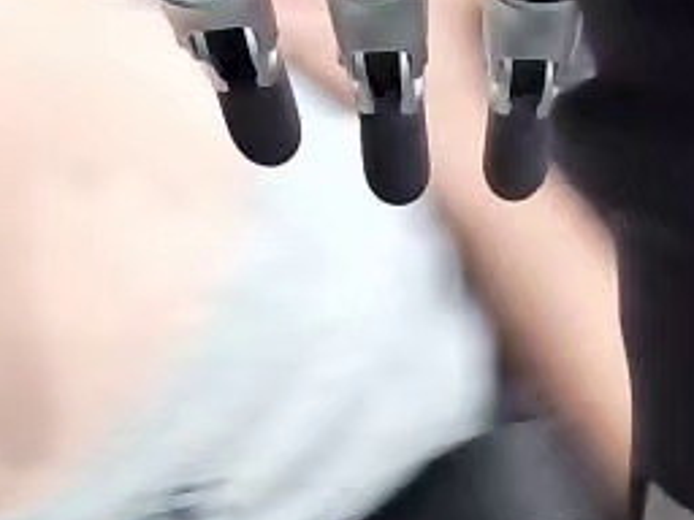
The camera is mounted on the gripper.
Input: Let me know the depth of the spot at pixel (340, 496). No need to be exact. Use a full sentence.
Output: In this image, the depth of the spot at pixel (340, 496) is roughly 0.34 m.
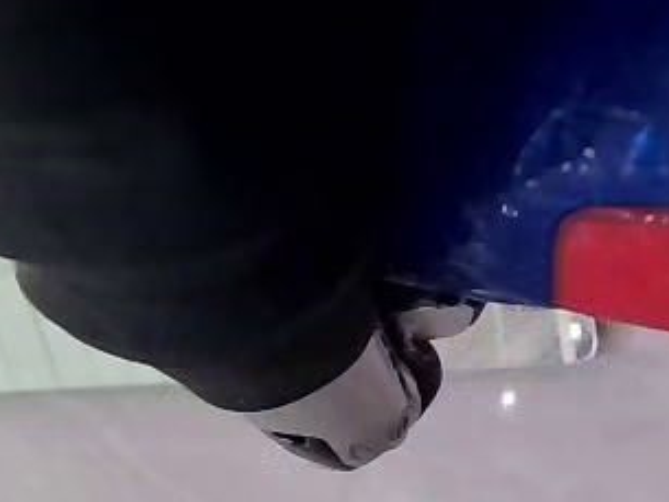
Input: Let me know the depth of the spot at pixel (667, 169). No need to be exact. Use a full sentence.
Output: In this image, the depth of the spot at pixel (667, 169) is roughly 0.06 m.
